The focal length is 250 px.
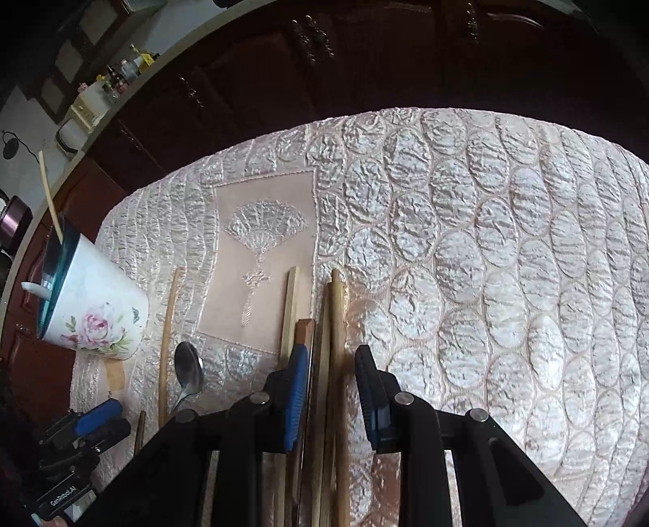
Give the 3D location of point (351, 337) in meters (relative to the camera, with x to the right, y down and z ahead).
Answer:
(0.013, 0.030, 0.142)

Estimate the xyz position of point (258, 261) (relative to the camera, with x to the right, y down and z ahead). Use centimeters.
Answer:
(-5.4, -1.9, 18.5)

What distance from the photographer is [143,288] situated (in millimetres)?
238

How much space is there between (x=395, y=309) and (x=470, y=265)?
5.4 centimetres

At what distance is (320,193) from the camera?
166 mm

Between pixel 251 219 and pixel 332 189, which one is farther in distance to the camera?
pixel 251 219

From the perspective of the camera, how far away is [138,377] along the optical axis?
18.4cm

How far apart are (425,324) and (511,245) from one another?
7.5cm

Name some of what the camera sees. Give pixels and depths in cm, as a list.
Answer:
- wooden chopsticks [336,365]: 13.5 cm

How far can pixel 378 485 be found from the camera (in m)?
0.10

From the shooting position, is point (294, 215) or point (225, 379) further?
point (294, 215)

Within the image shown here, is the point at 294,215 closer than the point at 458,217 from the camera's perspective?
No

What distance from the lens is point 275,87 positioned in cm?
55.5

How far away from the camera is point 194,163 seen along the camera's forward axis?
0.21m

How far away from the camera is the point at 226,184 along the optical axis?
19.4 cm

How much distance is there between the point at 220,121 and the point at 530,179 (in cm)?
89.9

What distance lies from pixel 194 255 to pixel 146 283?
9.5cm

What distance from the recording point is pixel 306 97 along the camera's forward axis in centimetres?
59.0
